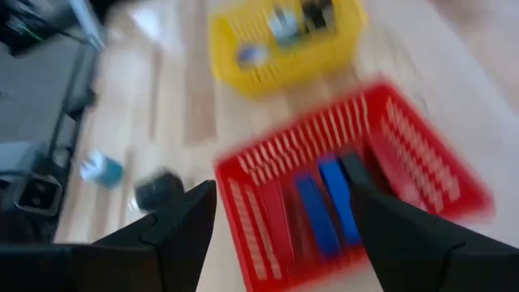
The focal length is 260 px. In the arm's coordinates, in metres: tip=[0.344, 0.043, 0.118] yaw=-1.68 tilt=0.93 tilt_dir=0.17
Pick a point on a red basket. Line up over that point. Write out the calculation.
Red basket: pixel (256, 170)
Going straight down, the gripper lands at: (320, 235)
Offset right in the image ~ -0.051 m
Offset up in the image ~ 0.061 m
Image right, in the arm's axes = (cos(yaw), sin(yaw)) = (cos(-1.68), sin(-1.68)) = (-0.109, -0.994)
Image up, in the arm's axes = (-sin(yaw), cos(yaw)) = (0.994, -0.109)
Move = offset right * image right + offset up * image up = -0.051 * (-0.109, -0.994) + 0.061 * (0.994, -0.109) = (0.066, 0.044) m
New position = tip + move = (0.344, 0.043) + (0.066, 0.044) = (0.410, 0.087) m
Distance to move = sqrt(0.066**2 + 0.044**2) = 0.079 m
Lined up before moving (within 0.02 m)? 0.079 >= 0.02, so no
